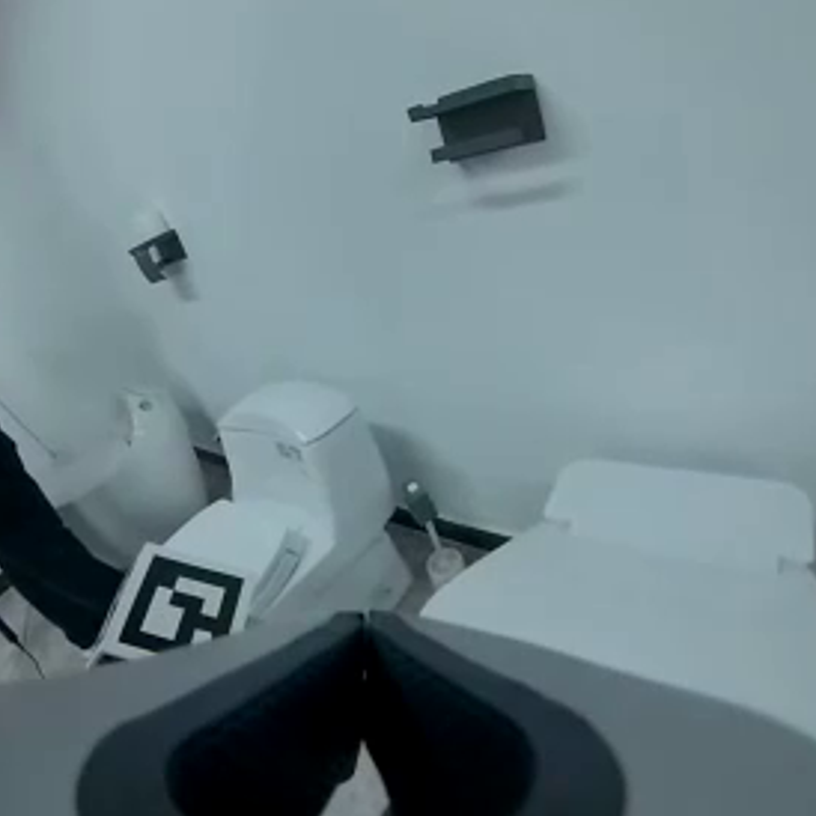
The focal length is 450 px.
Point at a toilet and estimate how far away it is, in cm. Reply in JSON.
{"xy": [305, 522], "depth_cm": 96.9}
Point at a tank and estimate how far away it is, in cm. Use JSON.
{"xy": [299, 442], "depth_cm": 90.0}
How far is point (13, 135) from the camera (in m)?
1.658
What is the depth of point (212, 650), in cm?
8.4
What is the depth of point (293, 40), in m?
0.707
